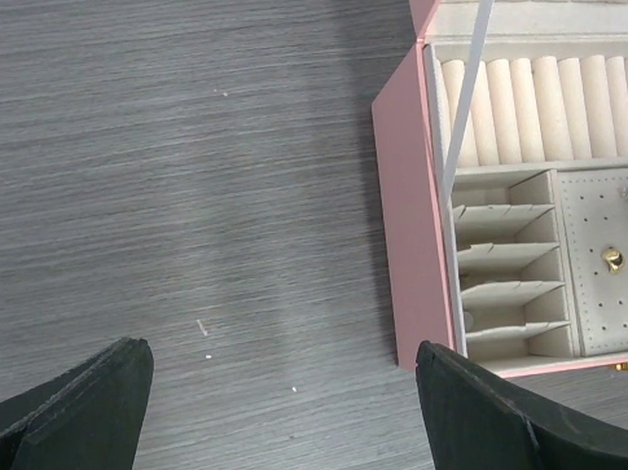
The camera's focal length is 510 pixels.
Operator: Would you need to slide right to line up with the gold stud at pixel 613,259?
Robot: Yes
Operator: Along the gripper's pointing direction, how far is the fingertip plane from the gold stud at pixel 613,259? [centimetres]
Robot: ~9.5 cm
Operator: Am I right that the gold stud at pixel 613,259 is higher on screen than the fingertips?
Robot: Yes
